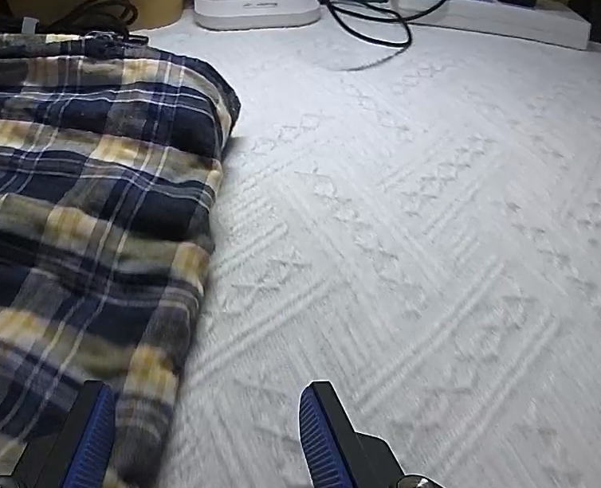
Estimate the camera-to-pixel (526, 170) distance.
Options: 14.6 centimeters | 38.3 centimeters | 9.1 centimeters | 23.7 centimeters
23.7 centimeters
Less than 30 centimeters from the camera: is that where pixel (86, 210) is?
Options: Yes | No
Yes
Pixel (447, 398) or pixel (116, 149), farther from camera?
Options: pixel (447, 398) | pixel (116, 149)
pixel (116, 149)
